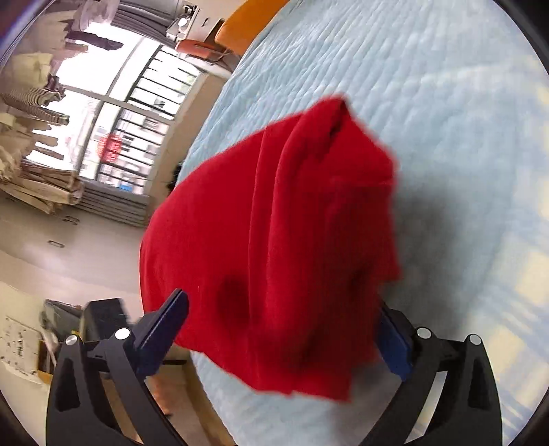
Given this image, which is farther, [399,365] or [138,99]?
[138,99]

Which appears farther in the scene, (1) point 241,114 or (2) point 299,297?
(1) point 241,114

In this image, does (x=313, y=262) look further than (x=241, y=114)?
No

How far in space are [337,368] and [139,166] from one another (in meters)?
2.505

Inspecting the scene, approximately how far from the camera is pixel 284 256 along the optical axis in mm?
96

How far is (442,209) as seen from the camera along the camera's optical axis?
104 millimetres

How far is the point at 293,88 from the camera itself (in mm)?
256

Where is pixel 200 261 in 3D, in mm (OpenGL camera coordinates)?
(-54, -25, -148)

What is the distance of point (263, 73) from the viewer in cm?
33.9

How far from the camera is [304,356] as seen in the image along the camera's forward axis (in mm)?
98

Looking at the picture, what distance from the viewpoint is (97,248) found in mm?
1354

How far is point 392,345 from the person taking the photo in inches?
2.98

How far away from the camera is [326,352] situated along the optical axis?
0.317 feet

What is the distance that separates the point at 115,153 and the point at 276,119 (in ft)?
7.648

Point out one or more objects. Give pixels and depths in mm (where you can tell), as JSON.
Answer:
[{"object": "white sheet", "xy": [17, 337]}, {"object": "red round ornament", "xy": [111, 147], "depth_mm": 1640}]

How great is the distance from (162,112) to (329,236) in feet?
8.091

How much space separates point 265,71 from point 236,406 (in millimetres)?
549

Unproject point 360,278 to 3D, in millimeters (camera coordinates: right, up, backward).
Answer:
(43, -25, -98)
